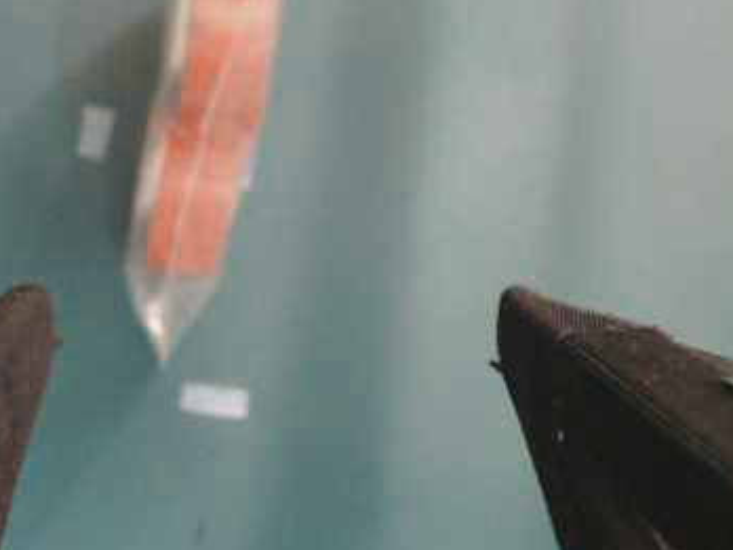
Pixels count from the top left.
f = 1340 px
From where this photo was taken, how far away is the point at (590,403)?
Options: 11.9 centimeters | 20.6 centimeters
11.9 centimeters
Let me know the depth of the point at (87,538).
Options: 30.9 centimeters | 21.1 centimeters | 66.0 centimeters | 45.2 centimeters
30.9 centimeters
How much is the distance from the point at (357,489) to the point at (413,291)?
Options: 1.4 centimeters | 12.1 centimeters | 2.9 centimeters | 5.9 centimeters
5.9 centimeters
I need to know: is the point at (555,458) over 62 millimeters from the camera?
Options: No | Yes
Yes
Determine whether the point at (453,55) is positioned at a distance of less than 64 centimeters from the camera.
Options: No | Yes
Yes
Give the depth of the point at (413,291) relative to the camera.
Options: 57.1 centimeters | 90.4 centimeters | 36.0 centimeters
36.0 centimeters
